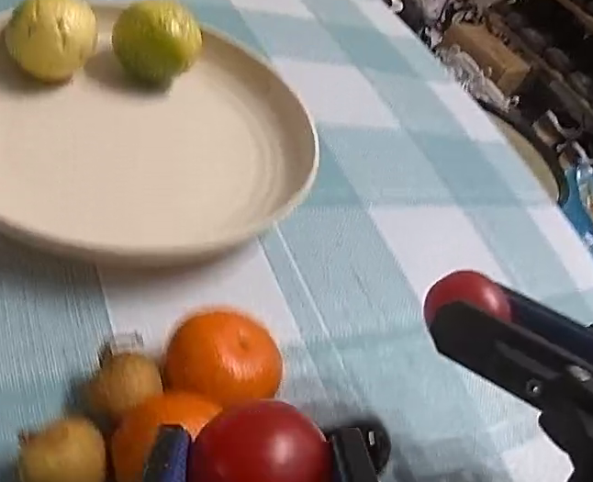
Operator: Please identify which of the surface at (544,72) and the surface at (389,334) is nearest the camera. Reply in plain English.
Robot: I'd say the surface at (389,334).
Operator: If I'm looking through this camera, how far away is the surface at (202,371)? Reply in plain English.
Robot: 17.4 cm or so.
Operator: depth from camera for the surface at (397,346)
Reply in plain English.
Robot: Estimated at 26.6 cm.
